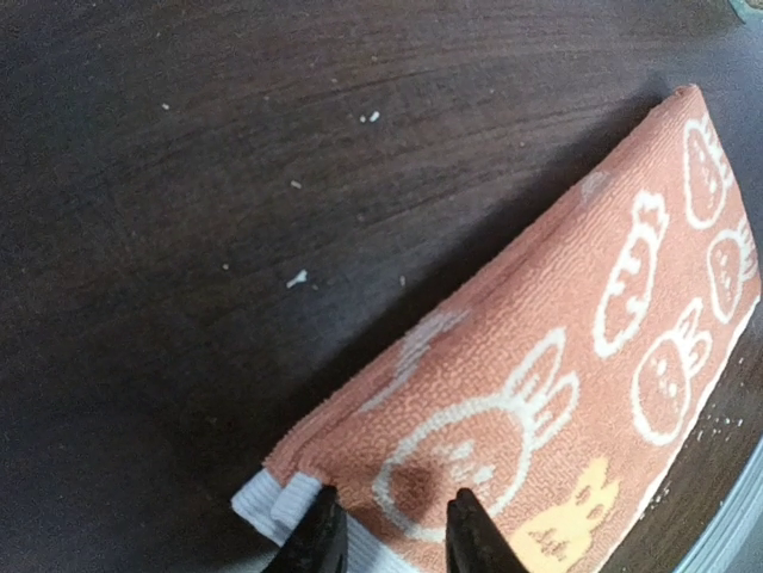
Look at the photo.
Relative to where the jaws point in the wrist view, the orange towel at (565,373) is 23 mm up.
Relative to the gripper, the orange towel is on the right.
The orange towel is at a depth of 107 mm.
